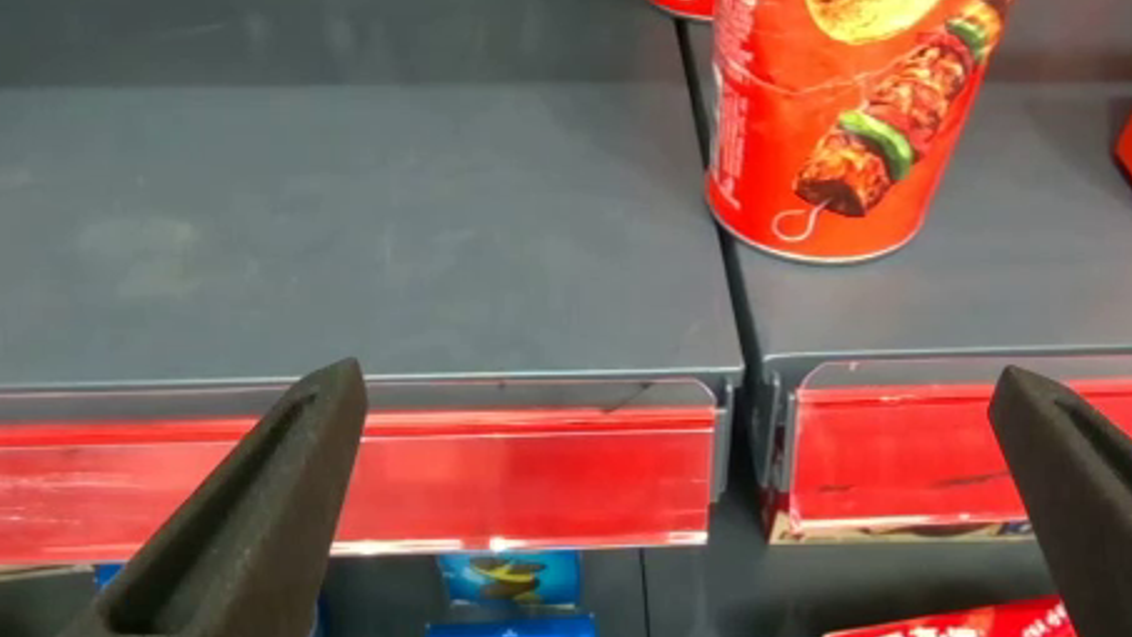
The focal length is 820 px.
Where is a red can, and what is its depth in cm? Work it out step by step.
Pixel: (845, 91)
Endpoints: (715, 113), (968, 113)
Span in pixels = 968 - 715 = 253 px
Real span ~ 6.4 cm
Distance = focal length * real span / span in pixels = 820 * 6.4 / 253 = 20.7 cm
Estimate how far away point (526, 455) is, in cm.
20.3
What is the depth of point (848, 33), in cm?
18.3
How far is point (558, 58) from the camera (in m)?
0.29
